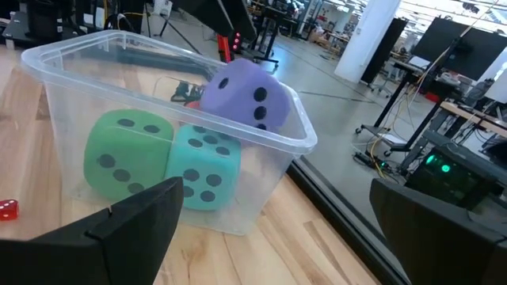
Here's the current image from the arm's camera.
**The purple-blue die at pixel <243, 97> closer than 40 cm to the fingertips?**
yes

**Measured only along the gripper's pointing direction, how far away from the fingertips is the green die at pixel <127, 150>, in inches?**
4.9 in

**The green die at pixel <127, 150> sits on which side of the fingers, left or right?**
left

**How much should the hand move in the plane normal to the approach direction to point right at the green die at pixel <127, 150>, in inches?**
left by 5.0 in, then down by 1.3 in

